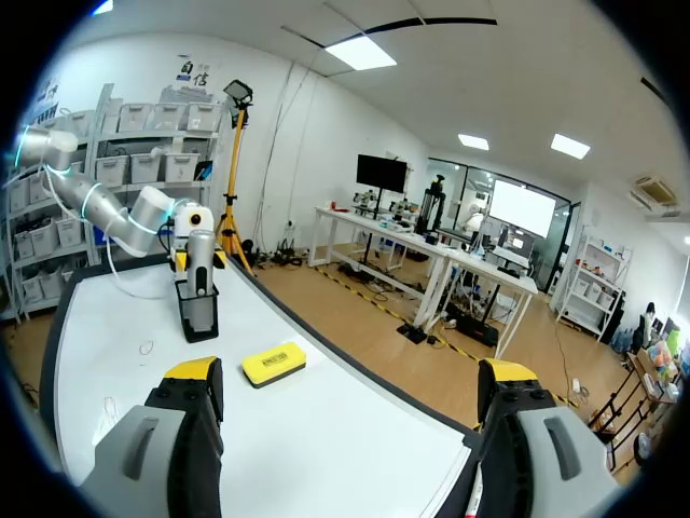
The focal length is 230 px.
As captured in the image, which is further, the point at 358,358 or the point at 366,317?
the point at 366,317

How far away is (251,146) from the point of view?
2.146 meters

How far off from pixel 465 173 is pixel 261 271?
5213mm

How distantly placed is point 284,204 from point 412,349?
2.297 metres

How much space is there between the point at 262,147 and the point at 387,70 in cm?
181.5

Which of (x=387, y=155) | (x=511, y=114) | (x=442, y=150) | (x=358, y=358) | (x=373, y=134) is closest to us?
(x=358, y=358)

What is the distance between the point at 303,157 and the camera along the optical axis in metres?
2.750

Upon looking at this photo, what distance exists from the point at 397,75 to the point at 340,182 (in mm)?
1897

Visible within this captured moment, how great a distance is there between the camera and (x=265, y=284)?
2.164 meters

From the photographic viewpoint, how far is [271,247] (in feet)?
9.529

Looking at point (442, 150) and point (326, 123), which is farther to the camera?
point (442, 150)

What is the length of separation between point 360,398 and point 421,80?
3194 millimetres

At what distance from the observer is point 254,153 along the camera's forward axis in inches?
87.51

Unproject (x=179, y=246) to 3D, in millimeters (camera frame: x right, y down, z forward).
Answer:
(-321, -33, 339)

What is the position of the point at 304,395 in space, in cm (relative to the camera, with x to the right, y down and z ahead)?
(-7.2, 20.6, 30.9)

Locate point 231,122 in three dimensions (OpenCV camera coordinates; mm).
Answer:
(-1262, -1496, 1820)

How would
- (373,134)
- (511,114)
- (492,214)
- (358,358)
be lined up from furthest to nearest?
(373,134) > (511,114) > (492,214) > (358,358)

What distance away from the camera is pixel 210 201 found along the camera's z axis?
1995mm

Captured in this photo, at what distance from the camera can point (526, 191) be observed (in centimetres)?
146.5

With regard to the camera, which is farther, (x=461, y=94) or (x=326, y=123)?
(x=326, y=123)

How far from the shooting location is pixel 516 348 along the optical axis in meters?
1.782

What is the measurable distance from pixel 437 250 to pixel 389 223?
54.4 centimetres

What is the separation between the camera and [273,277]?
2343 millimetres
